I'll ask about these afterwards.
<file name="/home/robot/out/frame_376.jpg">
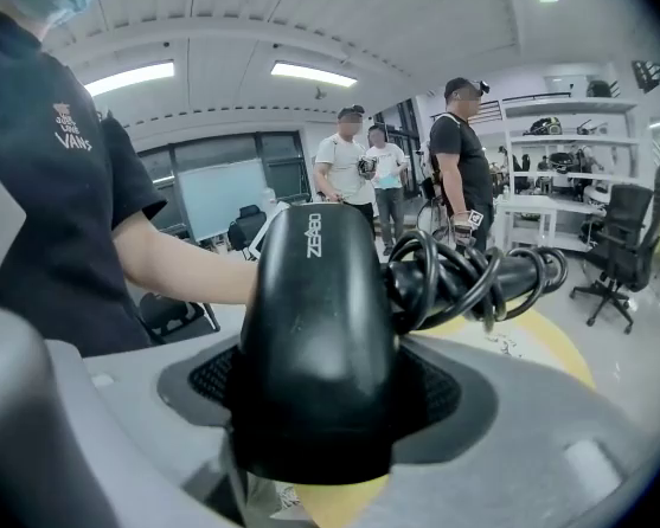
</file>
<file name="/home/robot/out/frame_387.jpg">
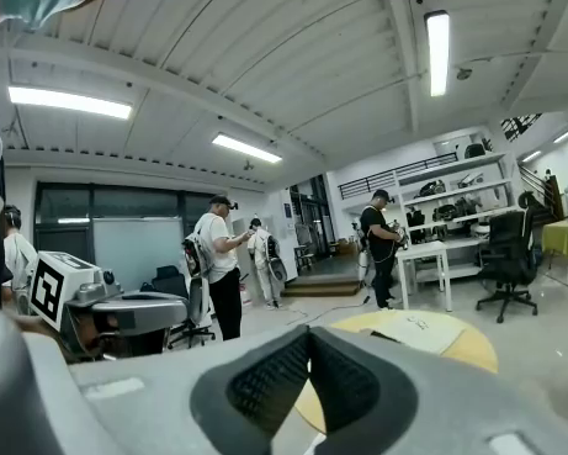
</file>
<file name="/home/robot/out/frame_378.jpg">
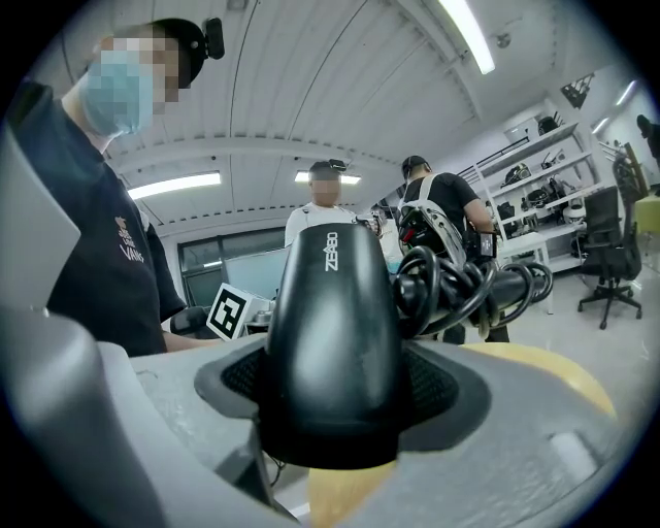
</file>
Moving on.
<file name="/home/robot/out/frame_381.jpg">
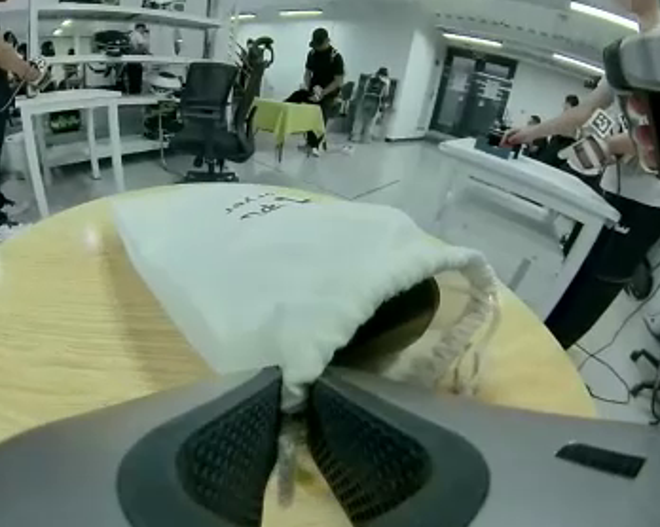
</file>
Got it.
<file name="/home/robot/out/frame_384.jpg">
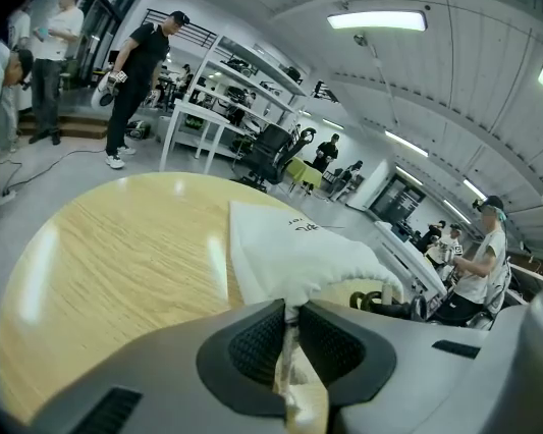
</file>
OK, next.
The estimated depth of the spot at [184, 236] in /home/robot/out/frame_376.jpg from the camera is 2.63 meters.
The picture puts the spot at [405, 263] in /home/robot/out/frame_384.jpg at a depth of 0.65 meters.
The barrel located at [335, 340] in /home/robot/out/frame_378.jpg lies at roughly 0.07 meters from the camera.
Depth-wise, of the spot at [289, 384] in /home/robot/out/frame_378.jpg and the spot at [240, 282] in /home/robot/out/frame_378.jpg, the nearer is the spot at [289, 384] in /home/robot/out/frame_378.jpg.
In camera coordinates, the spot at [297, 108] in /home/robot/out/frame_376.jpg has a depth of 2.84 meters.
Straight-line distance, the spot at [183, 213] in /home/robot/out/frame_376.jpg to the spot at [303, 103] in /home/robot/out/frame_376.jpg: 3.15 meters.
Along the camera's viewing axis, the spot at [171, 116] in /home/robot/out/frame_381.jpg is 2.27 meters out.
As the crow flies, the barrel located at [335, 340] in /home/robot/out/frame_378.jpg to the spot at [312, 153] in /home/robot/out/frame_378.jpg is 2.44 meters.
